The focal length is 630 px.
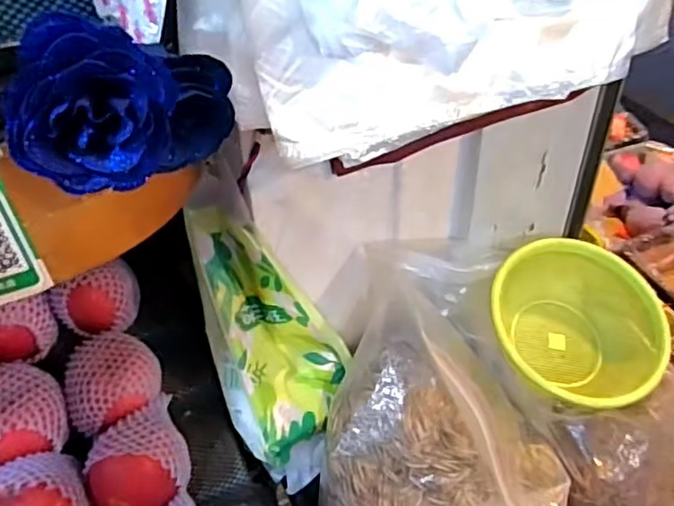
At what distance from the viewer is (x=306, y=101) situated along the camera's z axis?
459 mm

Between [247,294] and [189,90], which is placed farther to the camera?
[247,294]

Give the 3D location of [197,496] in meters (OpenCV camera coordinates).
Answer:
(-0.147, 0.260, 0.670)

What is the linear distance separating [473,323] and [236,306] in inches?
11.38

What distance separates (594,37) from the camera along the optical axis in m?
0.499

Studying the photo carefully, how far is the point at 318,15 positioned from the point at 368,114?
7.9 centimetres

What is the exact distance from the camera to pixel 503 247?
795mm

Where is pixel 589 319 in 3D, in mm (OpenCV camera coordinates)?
(329, 87, 795)

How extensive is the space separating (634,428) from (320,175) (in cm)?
42.6

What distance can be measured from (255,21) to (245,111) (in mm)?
63

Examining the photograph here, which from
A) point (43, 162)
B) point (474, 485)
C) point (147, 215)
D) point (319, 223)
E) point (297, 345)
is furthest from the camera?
point (297, 345)

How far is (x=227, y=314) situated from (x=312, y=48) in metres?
0.331

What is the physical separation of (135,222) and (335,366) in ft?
1.208

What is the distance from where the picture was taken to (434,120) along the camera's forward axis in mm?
491

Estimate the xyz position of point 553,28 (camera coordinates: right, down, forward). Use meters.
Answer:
(0.171, -0.175, 0.494)

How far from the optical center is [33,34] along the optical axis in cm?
26.8

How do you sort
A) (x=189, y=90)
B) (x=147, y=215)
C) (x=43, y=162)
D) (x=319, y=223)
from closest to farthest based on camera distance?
(x=43, y=162), (x=189, y=90), (x=147, y=215), (x=319, y=223)

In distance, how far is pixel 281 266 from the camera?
0.668 meters

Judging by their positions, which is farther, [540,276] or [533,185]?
[540,276]

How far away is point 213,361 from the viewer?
2.439 feet

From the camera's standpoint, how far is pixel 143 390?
0.670 metres

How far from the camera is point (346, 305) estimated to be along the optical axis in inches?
30.01

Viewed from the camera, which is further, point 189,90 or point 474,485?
point 474,485
